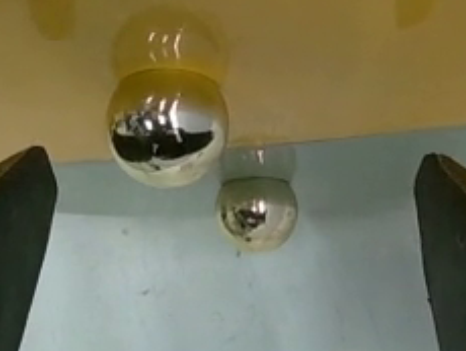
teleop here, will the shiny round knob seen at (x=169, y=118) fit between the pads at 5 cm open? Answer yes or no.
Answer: yes
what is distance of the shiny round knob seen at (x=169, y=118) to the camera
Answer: 14.0 cm
